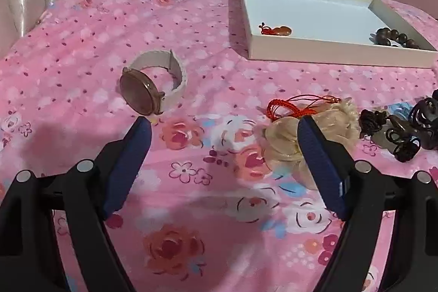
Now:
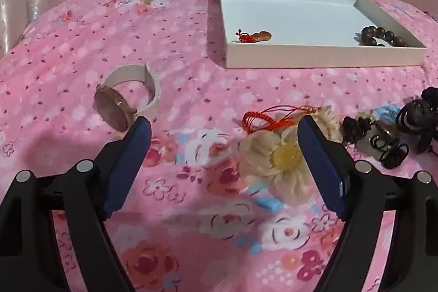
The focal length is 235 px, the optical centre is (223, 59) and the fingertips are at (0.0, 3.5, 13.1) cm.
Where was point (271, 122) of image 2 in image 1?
[295, 110]
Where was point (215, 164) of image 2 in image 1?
[240, 149]
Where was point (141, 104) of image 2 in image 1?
[166, 89]
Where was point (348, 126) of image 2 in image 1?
[365, 118]
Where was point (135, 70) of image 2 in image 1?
[159, 56]
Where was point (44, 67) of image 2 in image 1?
[64, 50]
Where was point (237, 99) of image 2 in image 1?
[260, 89]
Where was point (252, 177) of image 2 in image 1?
[277, 162]
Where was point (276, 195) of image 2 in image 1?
[299, 180]
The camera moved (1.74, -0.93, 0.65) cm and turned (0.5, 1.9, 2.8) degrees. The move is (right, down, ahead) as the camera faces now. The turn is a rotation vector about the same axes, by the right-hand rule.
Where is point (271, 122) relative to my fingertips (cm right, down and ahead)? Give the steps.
Same point in image 1: (295, 110)
Lens distortion: too large to triangulate
Depth by eye ≈ 18.2 cm
Right of the camera ≈ 3.9 cm
Down from the camera ≈ 5.0 cm
From the fingertips = (right, down, depth) - fingertips = (3.9, 5.0, 18.2) - (0.0, 3.5, 13.1) = (3.9, 1.5, 5.1) cm
Between the fingers? no
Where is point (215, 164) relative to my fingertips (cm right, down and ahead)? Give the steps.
Same point in image 1: (240, 149)
Lens distortion: too large to triangulate
Depth by eye ≈ 16.7 cm
Right of the camera ≈ -0.6 cm
Down from the camera ≈ 8.0 cm
From the fingertips = (right, down, depth) - fingertips = (-0.6, 8.0, 16.7) - (0.0, 3.5, 13.1) = (-0.6, 4.5, 3.6) cm
Between the fingers? no
